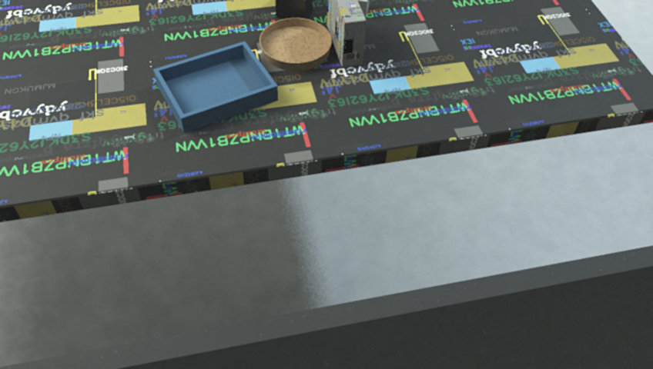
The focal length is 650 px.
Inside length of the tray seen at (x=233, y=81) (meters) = 0.126
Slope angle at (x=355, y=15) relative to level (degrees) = 0
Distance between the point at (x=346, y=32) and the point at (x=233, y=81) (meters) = 0.172
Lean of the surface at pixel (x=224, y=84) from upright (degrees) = 90
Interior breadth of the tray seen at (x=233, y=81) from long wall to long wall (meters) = 0.097
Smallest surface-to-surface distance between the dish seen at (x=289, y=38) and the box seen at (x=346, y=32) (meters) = 0.005
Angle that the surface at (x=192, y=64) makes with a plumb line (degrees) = 1
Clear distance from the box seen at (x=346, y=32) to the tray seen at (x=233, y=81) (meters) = 0.113
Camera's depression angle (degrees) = 50
